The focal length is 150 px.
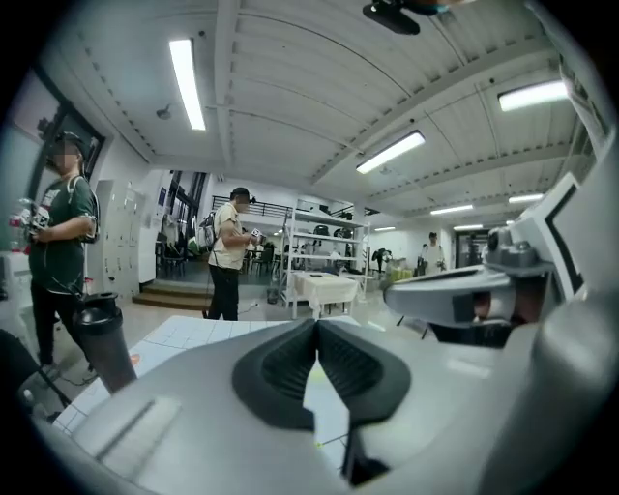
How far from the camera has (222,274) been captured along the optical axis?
1269 millimetres

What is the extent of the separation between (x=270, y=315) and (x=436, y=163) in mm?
4018

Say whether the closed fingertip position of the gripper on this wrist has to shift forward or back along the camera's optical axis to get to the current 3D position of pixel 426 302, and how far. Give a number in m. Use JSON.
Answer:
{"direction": "back", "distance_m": 0.020}

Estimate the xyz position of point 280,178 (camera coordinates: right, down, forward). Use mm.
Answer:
(-733, -1580, 3099)

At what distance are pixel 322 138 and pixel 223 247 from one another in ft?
7.032

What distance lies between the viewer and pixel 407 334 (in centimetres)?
175.7

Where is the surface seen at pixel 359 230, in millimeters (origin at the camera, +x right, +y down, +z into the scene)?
(1218, -454, 3753)

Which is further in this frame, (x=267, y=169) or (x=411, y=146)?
(x=267, y=169)

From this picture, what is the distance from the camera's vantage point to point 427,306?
0.089 meters

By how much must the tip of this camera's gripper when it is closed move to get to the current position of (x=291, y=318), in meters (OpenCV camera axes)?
(-0.354, 1.084, 2.083)

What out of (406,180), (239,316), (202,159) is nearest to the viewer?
(239,316)

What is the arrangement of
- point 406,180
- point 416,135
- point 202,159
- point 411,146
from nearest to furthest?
1. point 416,135
2. point 411,146
3. point 202,159
4. point 406,180

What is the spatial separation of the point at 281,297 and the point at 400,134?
348.5cm

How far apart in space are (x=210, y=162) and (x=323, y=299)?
337.0cm

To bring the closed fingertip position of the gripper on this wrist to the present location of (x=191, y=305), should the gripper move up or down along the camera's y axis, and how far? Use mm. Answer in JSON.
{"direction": "down", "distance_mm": 891}

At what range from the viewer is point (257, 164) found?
2.837 metres

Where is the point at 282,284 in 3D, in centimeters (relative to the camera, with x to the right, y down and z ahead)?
(-64.8, 79.4, 303.6)

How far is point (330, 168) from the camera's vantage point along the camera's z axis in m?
2.627

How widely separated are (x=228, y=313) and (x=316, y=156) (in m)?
2.855

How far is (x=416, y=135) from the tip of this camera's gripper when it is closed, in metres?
2.125

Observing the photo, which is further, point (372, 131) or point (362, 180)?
point (362, 180)

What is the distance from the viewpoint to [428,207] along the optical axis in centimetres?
401.0

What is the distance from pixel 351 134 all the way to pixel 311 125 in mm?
615

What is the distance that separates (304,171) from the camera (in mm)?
3103

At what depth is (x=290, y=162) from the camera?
9.135 feet

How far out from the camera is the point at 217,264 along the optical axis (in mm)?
1247

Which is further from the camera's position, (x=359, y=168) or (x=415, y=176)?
(x=415, y=176)
